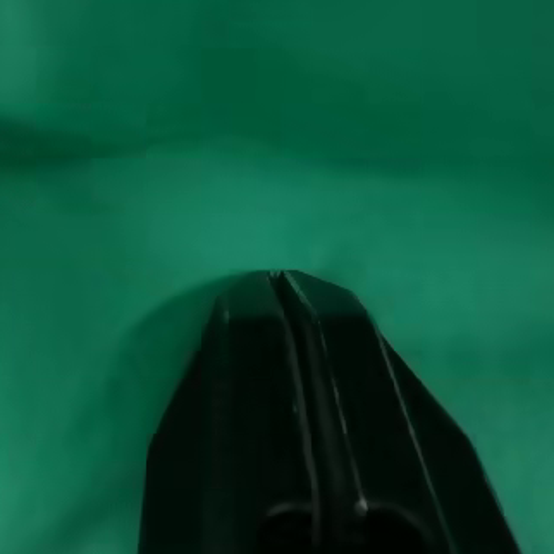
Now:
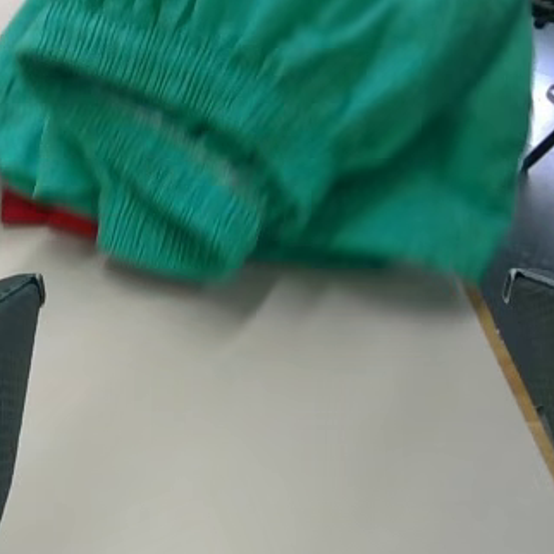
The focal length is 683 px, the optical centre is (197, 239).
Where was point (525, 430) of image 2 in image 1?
out of view
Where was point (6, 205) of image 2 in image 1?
out of view
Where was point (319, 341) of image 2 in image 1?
out of view
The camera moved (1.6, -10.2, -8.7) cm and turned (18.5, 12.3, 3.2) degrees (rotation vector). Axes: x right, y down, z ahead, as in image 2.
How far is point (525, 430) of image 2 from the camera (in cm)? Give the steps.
Same point in image 1: out of view, so can't triangulate
Depth ~ 26.5 cm
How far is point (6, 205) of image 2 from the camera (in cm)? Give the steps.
Same point in image 1: out of view, so can't triangulate
Depth ~ 32.8 cm
